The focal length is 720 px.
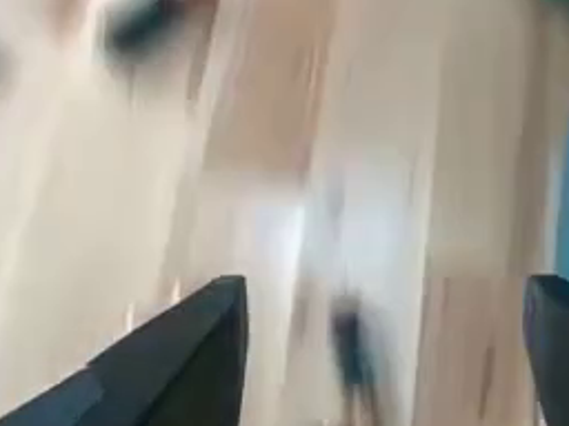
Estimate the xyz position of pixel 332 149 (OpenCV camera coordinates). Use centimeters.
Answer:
(1.7, -2.3, 25.6)

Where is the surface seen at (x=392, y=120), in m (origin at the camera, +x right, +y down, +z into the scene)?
(0.040, -0.034, 0.261)

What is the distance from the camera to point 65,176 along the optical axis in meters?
0.245

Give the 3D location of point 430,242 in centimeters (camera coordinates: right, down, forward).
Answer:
(5.1, 1.0, 24.9)

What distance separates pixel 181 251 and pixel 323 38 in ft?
0.314

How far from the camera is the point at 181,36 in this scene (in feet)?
0.864

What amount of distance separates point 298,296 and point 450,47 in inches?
4.43

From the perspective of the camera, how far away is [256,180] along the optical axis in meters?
0.251

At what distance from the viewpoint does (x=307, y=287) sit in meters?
0.241

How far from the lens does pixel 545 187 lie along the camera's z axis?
25.8 centimetres

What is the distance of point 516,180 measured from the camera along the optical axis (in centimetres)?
25.8

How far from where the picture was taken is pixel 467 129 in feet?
0.859

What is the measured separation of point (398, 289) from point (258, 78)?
9.0cm

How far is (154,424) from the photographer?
0.066 m

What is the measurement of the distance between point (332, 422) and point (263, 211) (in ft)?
0.239

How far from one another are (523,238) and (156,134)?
0.440 feet

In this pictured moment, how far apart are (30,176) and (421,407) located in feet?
0.491

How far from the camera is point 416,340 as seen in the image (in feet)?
0.785
